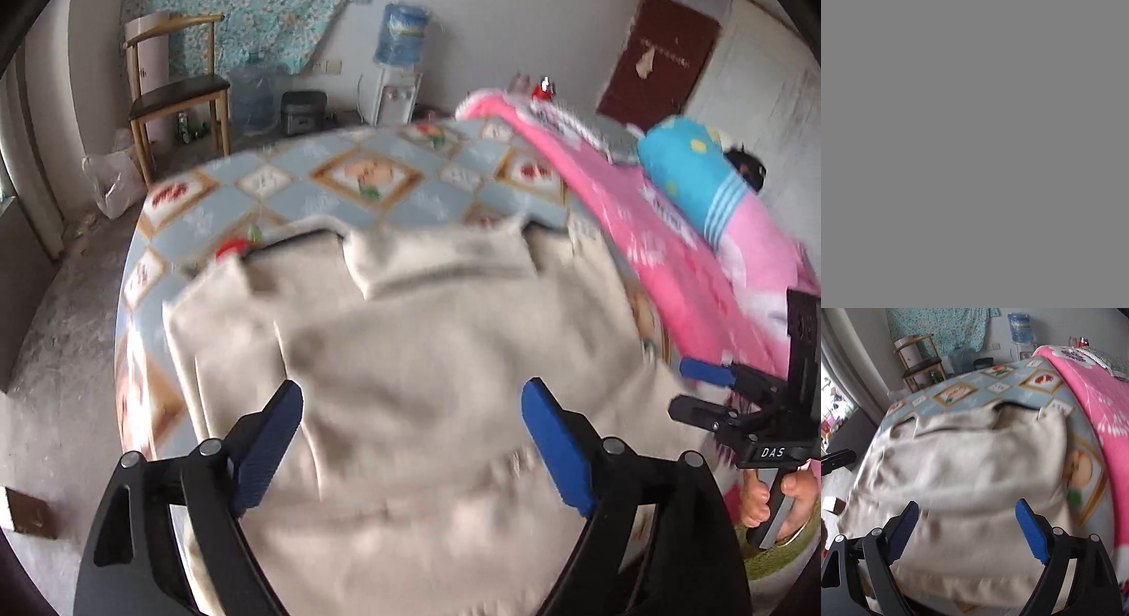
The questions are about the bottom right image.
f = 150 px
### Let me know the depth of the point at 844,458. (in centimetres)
Roughly 13.9 centimetres from the viewpoint.

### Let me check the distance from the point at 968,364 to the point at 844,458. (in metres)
My estimate is 1.775 metres.

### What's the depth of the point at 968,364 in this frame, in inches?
Maybe 57.8 inches.

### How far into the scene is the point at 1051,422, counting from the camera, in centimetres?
Roughly 24.3 centimetres.

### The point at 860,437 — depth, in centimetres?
That's 114.4 centimetres.

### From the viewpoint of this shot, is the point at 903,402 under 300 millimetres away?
No

